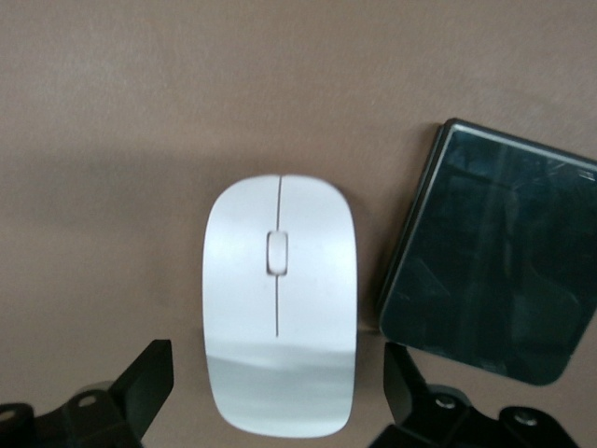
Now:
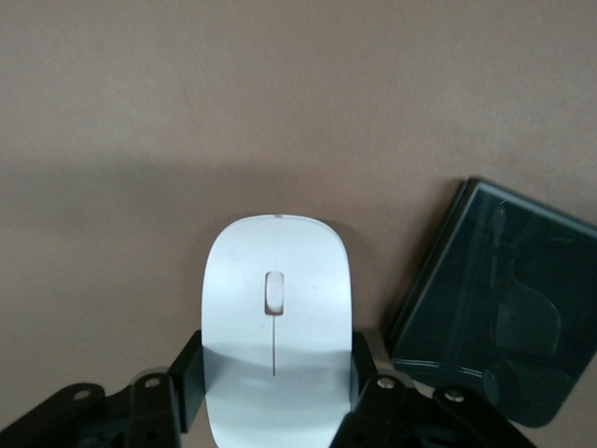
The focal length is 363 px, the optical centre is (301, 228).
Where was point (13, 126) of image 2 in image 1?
out of view
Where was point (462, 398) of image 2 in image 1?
on the gripper
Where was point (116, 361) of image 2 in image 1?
[87, 310]
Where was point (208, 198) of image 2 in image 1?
[178, 129]
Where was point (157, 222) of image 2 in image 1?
[124, 157]
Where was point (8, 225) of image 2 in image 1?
out of view
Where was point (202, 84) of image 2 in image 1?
[167, 0]
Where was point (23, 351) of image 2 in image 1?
out of view
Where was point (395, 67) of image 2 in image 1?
out of view
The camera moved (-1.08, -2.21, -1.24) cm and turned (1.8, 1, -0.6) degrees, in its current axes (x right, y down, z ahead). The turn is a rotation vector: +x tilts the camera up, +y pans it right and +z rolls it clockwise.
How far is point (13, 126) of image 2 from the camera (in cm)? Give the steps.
Match in image 1: out of view, so can't triangulate
Depth by eye ≈ 15.5 cm
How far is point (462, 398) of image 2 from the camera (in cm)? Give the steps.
Match in image 1: it moves with the camera, so can't triangulate
Depth by eye ≈ 10.6 cm
